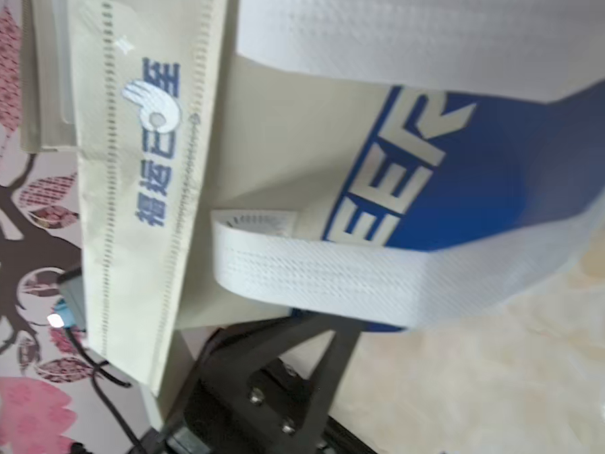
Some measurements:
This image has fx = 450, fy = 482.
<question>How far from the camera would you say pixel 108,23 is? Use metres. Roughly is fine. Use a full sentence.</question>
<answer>Pixel 108,23 has a depth from the camera of 0.10 metres.</answer>
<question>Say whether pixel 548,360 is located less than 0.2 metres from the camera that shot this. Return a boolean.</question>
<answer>false</answer>
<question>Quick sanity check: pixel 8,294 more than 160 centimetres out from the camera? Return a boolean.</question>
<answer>false</answer>
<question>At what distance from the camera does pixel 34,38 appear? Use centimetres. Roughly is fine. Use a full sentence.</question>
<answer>Seen from the camera, pixel 34,38 lies at a depth of 34 centimetres.</answer>
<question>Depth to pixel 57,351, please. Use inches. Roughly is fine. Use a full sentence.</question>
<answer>Pixel 57,351 is at a depth of 27 inches.</answer>
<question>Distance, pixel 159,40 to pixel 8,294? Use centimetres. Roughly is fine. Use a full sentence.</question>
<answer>Taking depth into account, pixel 159,40 and pixel 8,294 are 69 centimetres apart.</answer>
